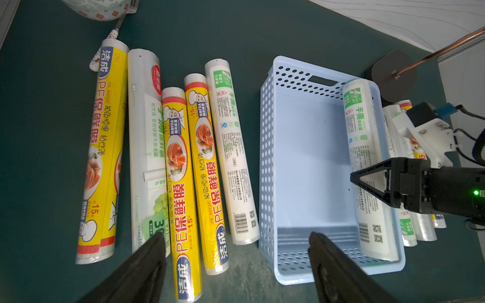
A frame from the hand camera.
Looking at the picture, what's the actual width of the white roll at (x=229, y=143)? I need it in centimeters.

4.6

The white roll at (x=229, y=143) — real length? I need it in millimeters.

296

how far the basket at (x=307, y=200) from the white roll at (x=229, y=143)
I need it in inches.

7.8

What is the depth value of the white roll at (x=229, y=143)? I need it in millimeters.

284

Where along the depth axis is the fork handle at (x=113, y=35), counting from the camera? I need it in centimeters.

29.7

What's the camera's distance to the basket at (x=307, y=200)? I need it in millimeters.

346

